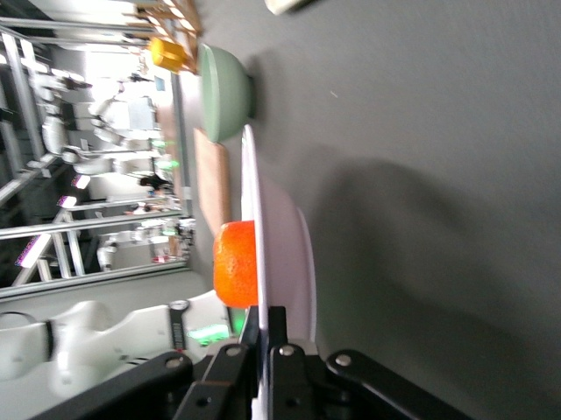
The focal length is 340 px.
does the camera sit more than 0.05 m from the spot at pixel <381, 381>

yes

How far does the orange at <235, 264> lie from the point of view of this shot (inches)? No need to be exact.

Its depth is about 8 in.

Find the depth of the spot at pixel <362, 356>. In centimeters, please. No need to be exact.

It's 12 cm away.

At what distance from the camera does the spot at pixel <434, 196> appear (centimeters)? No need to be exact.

18 cm or so.

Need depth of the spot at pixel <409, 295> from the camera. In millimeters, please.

The camera is 206 mm from the spot at pixel <409, 295>.

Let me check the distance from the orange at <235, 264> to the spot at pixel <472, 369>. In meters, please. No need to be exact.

About 0.14 m apart.

